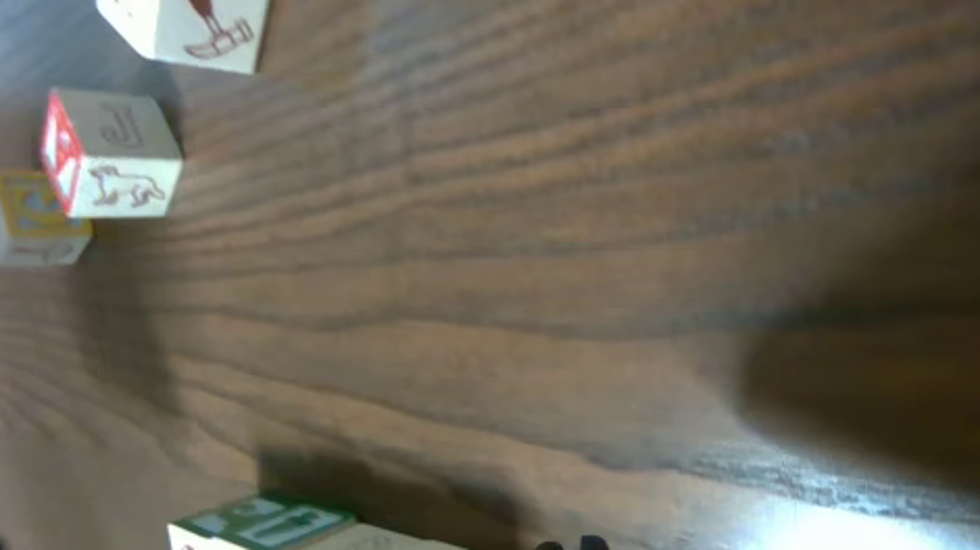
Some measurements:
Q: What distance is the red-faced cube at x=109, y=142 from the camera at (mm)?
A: 211 millimeters from the camera.
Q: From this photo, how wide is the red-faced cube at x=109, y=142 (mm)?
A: I'd put it at 44 millimeters.
